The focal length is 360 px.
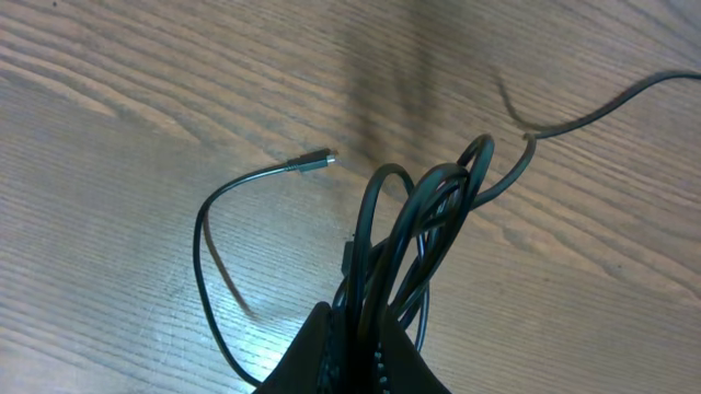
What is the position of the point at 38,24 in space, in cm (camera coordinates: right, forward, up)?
(-21.8, 24.5, 12.0)

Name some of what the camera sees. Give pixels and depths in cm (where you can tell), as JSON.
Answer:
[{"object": "black cable", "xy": [422, 208]}, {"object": "small plug", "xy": [318, 161], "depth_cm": 26.5}]

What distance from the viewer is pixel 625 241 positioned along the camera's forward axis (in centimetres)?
29.1

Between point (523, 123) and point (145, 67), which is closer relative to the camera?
point (145, 67)

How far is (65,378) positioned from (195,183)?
0.555ft

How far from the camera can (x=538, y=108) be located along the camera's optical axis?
0.919ft

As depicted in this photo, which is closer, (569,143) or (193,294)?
(193,294)

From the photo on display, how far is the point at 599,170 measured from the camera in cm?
28.7

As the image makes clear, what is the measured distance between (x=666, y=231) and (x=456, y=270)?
0.184 meters

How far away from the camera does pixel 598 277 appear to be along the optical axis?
29.0 cm

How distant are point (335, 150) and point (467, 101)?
109mm

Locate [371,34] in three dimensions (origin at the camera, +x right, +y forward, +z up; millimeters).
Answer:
(14, 266, 122)

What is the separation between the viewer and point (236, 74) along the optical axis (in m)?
0.258

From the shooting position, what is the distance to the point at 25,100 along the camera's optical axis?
0.806 ft

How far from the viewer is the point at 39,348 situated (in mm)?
252

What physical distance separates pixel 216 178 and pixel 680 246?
380mm

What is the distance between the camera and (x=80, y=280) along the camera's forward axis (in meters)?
0.253
